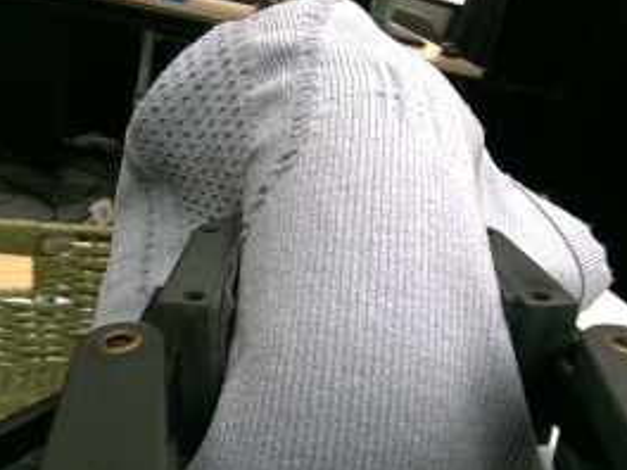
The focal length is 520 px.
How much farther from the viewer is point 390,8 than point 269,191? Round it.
162cm
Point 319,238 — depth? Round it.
8cm
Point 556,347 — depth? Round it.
8cm
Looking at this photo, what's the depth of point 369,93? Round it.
10cm
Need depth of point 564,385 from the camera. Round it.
7cm
